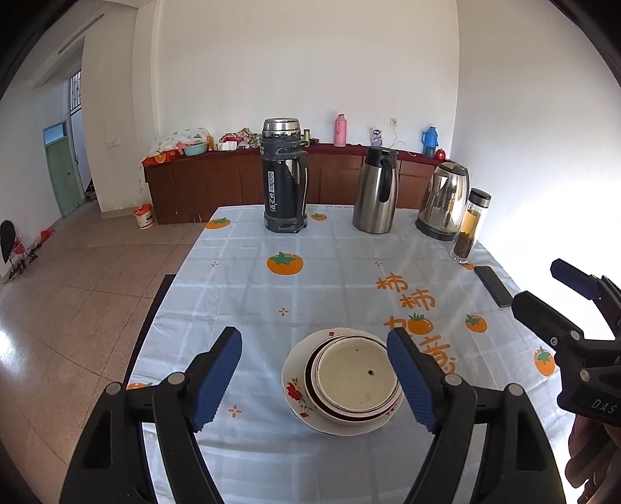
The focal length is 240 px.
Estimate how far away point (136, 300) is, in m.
1.544
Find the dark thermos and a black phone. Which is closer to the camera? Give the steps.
Dark thermos: at (283, 176), depth ~ 61.0 cm
Black phone: at (493, 285), depth ~ 52.2 cm
Depths: 52.2 < 61.0
Closer: black phone
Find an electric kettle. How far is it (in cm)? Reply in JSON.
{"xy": [444, 202], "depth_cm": 66.7}
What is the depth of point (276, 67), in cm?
190.4
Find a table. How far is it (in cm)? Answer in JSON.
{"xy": [272, 302], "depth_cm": 48.2}
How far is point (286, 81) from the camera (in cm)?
201.1
